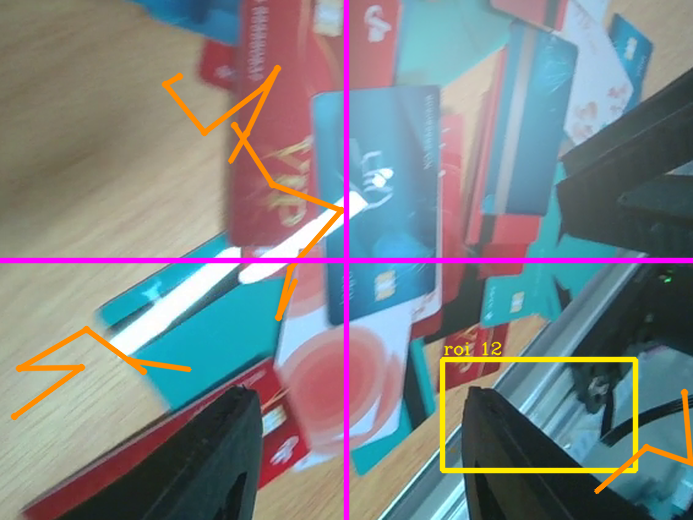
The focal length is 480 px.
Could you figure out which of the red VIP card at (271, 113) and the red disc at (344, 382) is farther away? The red disc
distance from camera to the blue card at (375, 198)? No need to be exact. 17 cm
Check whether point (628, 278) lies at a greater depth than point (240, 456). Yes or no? Yes
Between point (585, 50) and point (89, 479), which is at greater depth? Point (585, 50)
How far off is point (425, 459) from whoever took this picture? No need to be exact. 26 cm
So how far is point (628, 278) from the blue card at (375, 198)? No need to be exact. 26 cm
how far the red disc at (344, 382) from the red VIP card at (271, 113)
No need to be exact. 11 cm
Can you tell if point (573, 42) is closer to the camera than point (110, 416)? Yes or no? No
